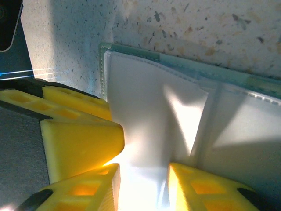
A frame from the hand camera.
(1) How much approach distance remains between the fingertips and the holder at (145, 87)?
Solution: Still 0.022 m.
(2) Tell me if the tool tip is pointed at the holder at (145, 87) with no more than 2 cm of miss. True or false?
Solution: False
